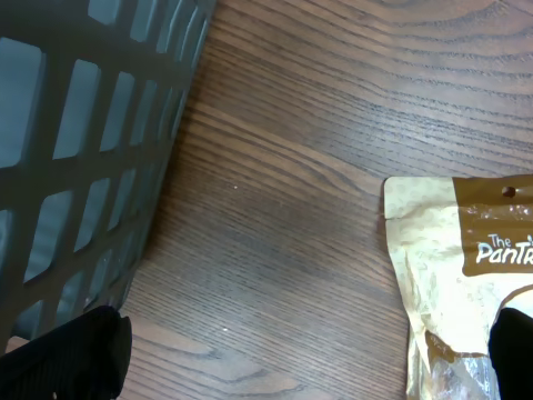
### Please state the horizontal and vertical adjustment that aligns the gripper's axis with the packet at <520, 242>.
135 millimeters right; 46 millimeters down

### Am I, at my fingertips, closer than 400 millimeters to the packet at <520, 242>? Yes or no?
Yes

